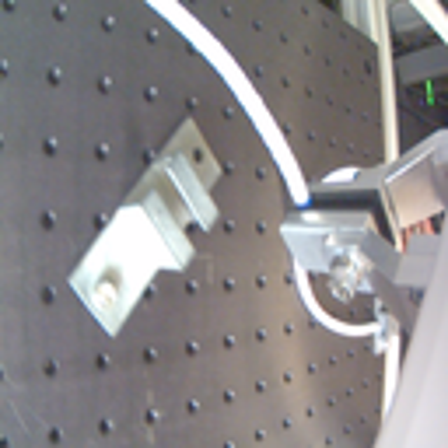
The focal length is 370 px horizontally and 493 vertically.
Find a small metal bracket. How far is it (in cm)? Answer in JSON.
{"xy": [148, 236], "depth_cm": 15.6}
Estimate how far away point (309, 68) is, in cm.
25.3
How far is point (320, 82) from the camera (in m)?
0.26
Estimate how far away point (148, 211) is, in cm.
14.6
